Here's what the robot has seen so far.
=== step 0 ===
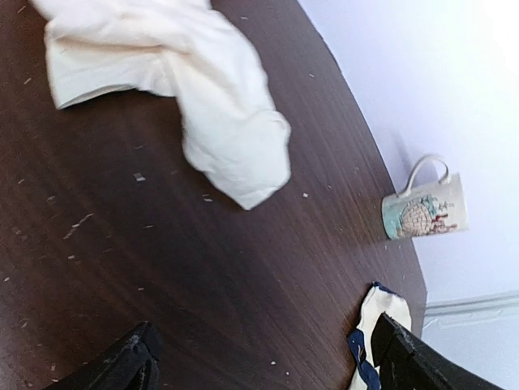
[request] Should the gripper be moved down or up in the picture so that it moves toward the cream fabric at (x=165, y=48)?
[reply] up
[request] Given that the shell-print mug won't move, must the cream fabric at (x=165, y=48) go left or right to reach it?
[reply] right
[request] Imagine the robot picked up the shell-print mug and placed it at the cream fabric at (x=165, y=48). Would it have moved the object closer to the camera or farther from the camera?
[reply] closer
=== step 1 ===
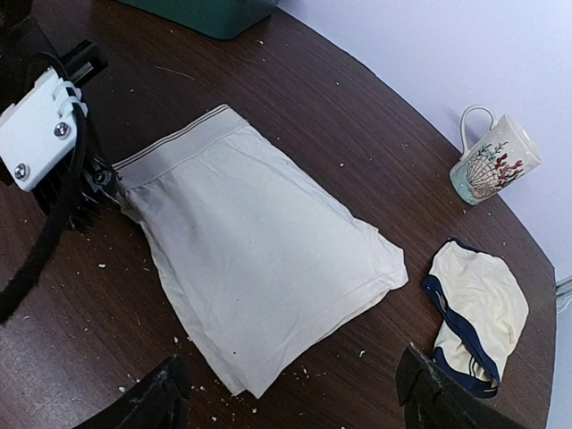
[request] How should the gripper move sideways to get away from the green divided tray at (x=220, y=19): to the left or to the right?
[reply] right
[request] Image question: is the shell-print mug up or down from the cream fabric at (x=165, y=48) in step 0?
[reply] down
